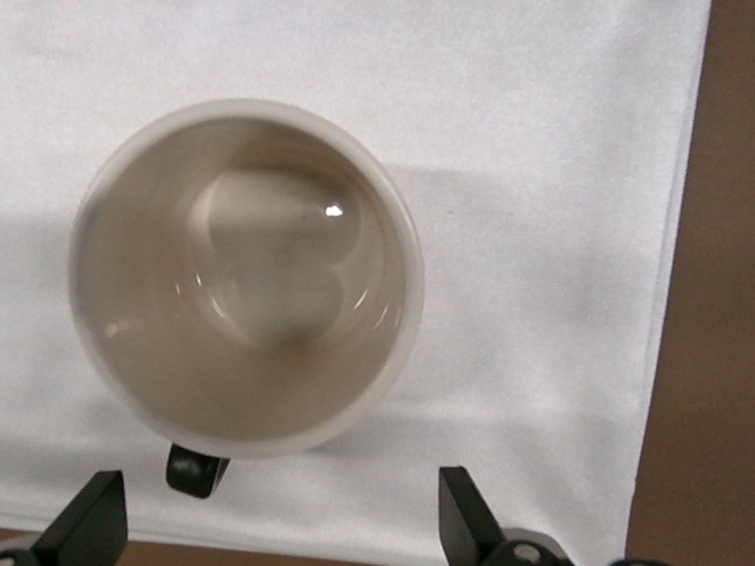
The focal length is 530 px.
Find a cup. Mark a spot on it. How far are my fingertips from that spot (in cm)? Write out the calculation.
Where the fingertips would meet: at (283, 476), depth: about 16.4 cm
Cup: at (247, 269), depth: about 21.8 cm
Forward = object depth - fingertip depth = 21.8 - 16.4 = 5.4 cm
Right of the fingertips: about -1.8 cm
Down from the fingertips: about -6.5 cm
Straight-line distance = sqrt(forward^2 + right^2 + down^2) = sqrt(5.4^2 + (-1.8)^2 + (-6.5)^2) = 8.6 cm
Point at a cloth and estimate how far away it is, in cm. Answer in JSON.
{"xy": [518, 87], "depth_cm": 20.4}
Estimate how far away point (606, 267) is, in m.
0.208
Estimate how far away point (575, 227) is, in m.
0.208
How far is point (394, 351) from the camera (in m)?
0.218
